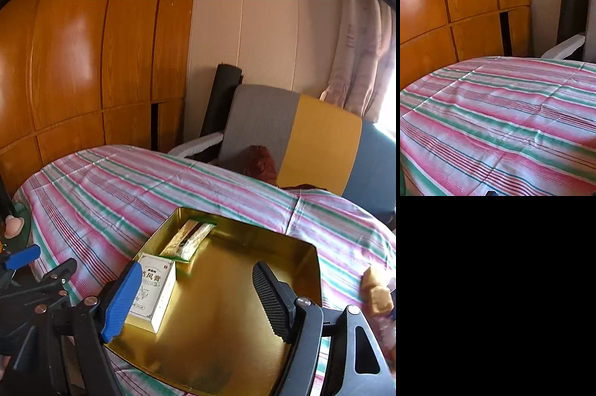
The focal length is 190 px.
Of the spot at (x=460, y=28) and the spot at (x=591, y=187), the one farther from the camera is the spot at (x=460, y=28).
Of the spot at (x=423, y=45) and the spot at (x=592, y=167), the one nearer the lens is the spot at (x=592, y=167).
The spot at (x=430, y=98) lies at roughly 561mm from the camera.
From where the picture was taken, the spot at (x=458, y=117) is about 425mm away.
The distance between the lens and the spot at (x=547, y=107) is 392mm.
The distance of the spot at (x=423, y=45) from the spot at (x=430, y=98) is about 359mm.
